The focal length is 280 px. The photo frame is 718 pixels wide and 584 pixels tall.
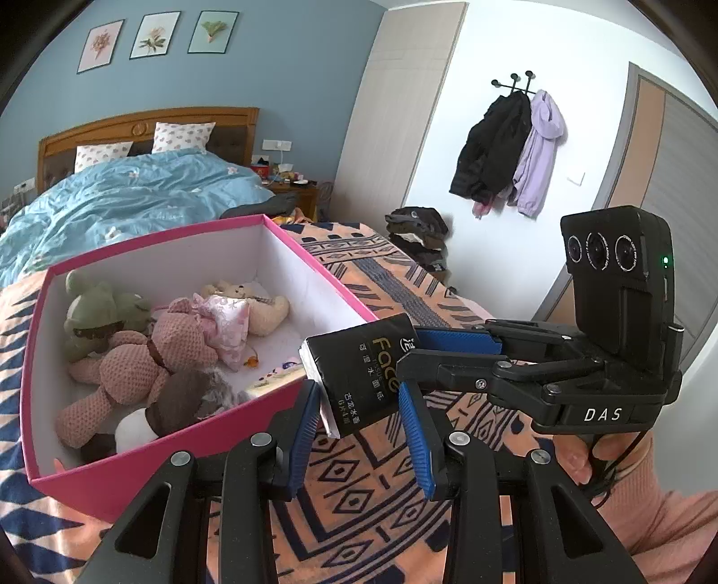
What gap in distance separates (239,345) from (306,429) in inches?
7.53

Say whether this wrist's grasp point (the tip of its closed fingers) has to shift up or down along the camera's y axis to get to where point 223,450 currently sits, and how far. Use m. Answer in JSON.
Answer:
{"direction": "down", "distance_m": 0.053}

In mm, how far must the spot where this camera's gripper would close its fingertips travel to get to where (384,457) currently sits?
152

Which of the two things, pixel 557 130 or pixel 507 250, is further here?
pixel 507 250

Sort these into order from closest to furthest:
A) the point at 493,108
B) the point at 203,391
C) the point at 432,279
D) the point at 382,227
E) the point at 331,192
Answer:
1. the point at 203,391
2. the point at 432,279
3. the point at 493,108
4. the point at 382,227
5. the point at 331,192

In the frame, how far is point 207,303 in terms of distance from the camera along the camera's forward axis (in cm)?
25.6

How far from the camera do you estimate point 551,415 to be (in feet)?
0.269

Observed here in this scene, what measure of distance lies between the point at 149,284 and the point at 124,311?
62 millimetres

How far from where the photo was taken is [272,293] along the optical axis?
0.354 metres

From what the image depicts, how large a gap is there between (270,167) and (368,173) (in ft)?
2.602

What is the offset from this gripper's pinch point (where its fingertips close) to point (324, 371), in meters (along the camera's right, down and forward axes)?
(-0.016, -0.011, -0.011)

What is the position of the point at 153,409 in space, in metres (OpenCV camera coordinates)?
(-0.157, 0.070, 0.157)

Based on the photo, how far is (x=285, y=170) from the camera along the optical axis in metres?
1.956

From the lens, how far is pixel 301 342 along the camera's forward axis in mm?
320

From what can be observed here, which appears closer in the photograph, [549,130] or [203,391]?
[203,391]

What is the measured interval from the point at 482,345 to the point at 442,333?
26 mm

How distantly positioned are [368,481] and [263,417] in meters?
0.125

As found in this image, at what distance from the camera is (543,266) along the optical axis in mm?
1204

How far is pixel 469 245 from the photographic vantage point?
153.5 cm

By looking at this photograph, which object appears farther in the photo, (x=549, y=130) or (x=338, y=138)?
(x=338, y=138)

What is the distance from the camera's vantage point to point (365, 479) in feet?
0.721

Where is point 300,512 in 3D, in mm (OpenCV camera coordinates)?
(-49, 160, 181)

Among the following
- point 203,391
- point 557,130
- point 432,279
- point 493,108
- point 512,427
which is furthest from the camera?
point 493,108

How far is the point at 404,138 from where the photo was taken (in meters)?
1.653

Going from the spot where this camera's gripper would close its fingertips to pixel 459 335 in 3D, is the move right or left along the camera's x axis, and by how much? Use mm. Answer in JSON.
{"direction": "right", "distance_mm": 58}

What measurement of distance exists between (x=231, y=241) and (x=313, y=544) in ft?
1.107

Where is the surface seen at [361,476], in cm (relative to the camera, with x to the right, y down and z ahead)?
(0.1, 14.5, 22.1)
